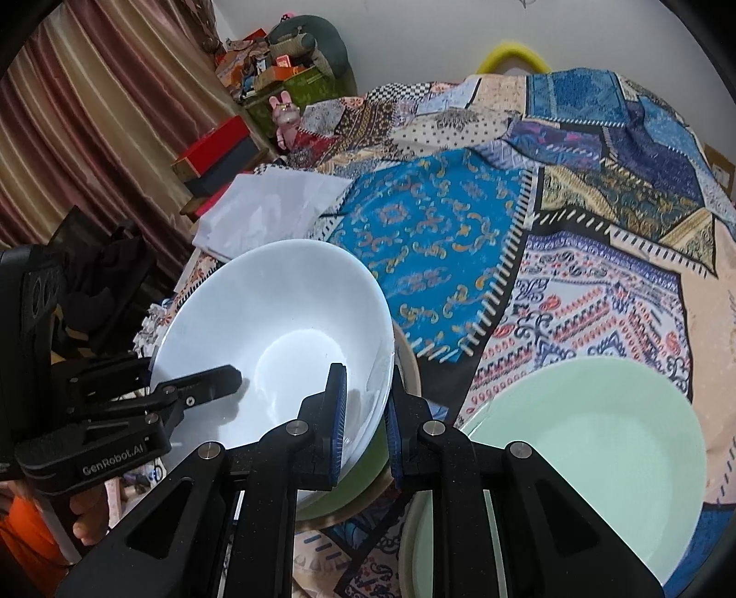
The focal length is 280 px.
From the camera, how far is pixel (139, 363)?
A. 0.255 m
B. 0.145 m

B. 0.145 m

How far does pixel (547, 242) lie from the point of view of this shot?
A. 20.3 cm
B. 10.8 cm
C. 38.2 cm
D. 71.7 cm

A. 20.3 cm

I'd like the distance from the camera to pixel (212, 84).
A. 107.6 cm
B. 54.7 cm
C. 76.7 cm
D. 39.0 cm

A. 107.6 cm

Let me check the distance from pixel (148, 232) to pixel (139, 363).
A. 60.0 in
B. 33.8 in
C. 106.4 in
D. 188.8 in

A. 60.0 in

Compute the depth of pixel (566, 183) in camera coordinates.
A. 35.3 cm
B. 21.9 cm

B. 21.9 cm

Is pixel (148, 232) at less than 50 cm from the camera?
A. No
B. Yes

A. No

